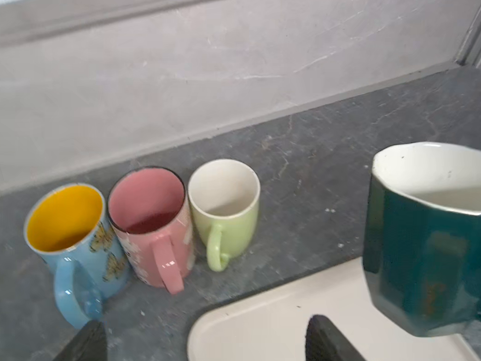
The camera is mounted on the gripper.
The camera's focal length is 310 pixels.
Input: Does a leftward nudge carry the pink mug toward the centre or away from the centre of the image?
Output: away from the centre
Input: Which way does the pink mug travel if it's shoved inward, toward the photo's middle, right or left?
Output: right
